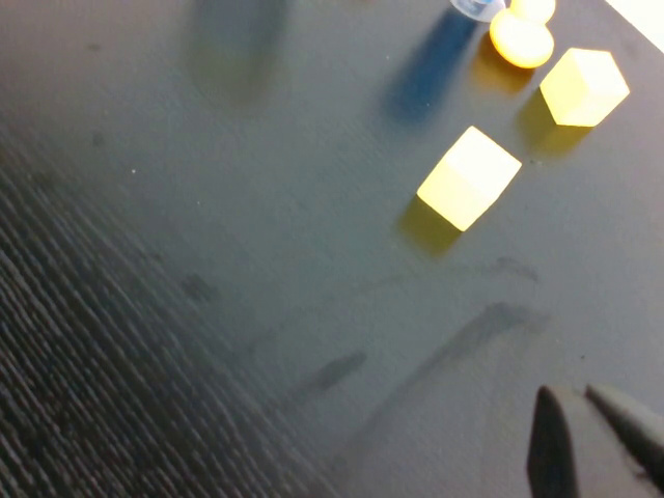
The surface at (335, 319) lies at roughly 12.6 in from the camera.
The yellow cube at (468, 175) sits 13.3 in from the camera.
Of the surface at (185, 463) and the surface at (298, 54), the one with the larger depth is the surface at (298, 54).
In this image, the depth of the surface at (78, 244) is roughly 11.5 in.
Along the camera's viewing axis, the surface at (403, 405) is 12.3 in out.
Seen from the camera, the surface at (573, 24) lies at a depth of 20.9 in.
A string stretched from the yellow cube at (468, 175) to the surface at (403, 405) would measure 5.0 in.
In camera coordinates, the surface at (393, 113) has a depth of 16.1 in.
